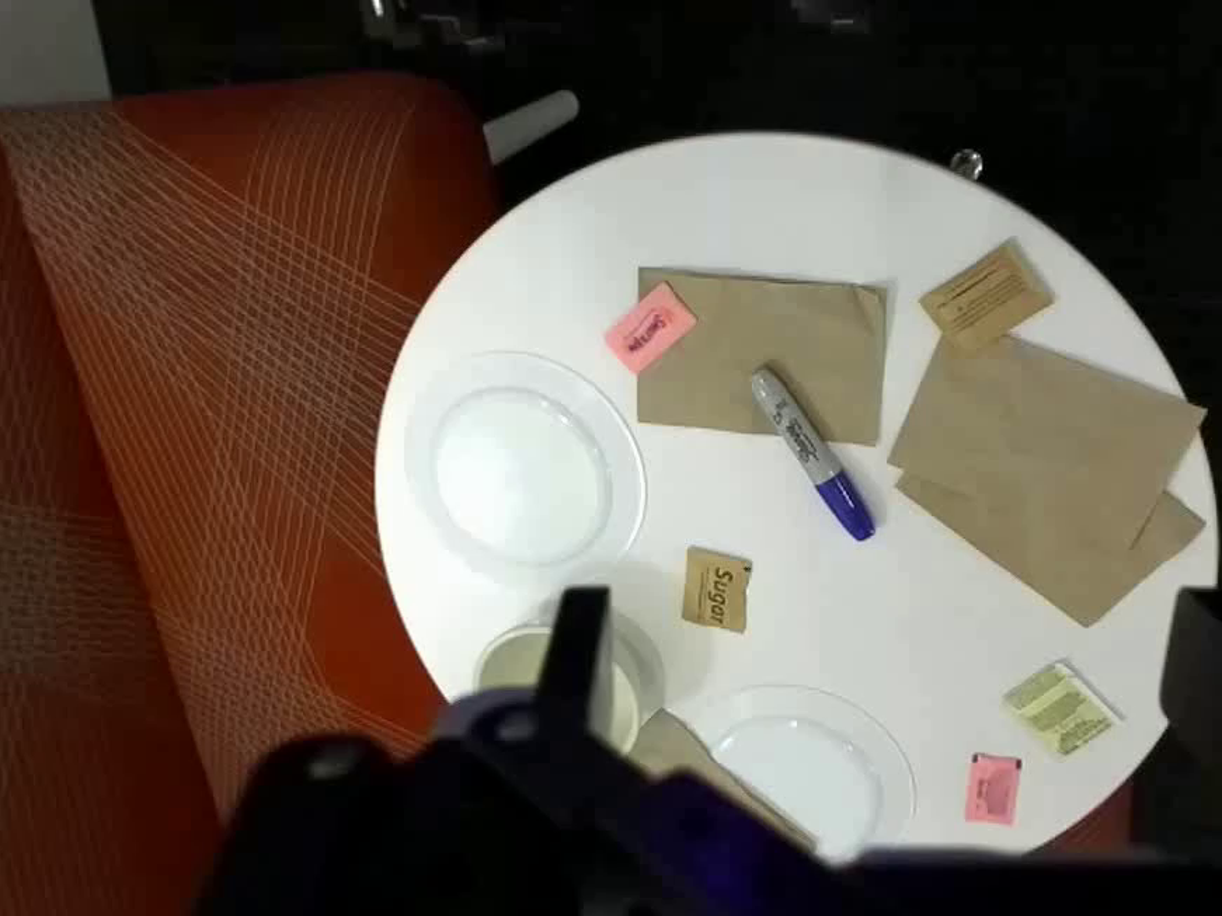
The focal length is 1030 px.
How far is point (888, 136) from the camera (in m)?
1.357
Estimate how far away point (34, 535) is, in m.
1.093
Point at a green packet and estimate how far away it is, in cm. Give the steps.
Pixel: (1062, 709)
Endpoints: (1034, 734), (1086, 683)
Span in pixels = √((1086 − 1034)² + (734 − 683)²) = 73 px
Physical span ≈ 5.4 cm
Distance = focal length × physical span / span in pixels = 1030 × 5.4 / 73 = 76.2 cm
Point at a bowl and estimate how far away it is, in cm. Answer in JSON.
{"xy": [505, 657], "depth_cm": 79.3}
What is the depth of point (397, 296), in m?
1.006
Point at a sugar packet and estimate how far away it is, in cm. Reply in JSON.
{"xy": [714, 589], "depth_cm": 75.7}
